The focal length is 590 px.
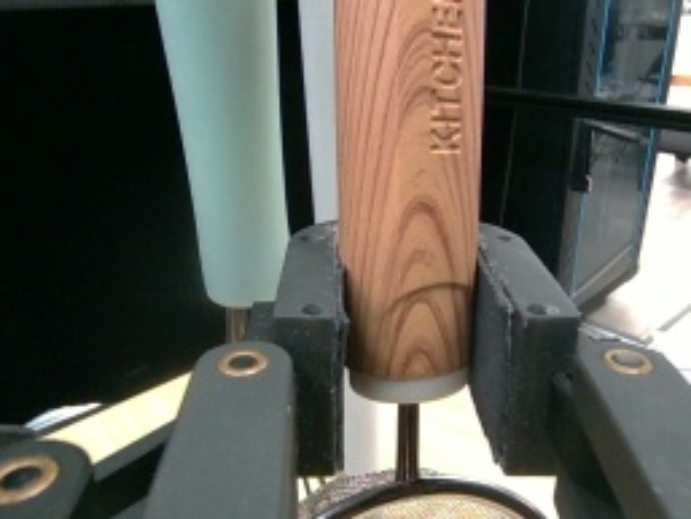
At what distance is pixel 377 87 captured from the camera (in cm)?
8.6

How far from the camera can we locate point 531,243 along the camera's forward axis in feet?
5.253

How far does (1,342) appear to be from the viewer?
1.164 metres

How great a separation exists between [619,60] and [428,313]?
171.9cm

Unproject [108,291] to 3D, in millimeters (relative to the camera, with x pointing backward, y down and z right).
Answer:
(-1263, 69, -503)

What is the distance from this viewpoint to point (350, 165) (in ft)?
0.297

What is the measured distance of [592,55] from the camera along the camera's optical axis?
137.6 centimetres

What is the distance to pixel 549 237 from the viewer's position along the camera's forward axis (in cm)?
157.2

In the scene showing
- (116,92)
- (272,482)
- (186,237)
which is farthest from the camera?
(186,237)

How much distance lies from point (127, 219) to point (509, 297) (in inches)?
49.33

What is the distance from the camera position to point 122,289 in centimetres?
127.9

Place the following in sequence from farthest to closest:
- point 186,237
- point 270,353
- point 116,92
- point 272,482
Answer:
point 186,237 > point 116,92 > point 270,353 > point 272,482

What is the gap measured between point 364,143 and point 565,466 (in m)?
0.053

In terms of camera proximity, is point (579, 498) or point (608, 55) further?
point (608, 55)

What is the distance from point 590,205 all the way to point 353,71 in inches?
68.72

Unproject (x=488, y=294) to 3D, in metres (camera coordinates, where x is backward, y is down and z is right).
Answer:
(-0.086, 0.005, 0.021)

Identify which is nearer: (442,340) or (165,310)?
(442,340)

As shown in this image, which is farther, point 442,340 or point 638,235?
point 638,235

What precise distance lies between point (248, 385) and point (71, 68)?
3.845 feet

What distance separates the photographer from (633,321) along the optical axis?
6.214 feet

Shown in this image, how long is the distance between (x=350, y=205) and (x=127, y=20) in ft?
3.844

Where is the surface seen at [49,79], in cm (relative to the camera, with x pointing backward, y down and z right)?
(-105.9, -32.3, -52.9)

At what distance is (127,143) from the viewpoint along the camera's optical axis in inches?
46.63
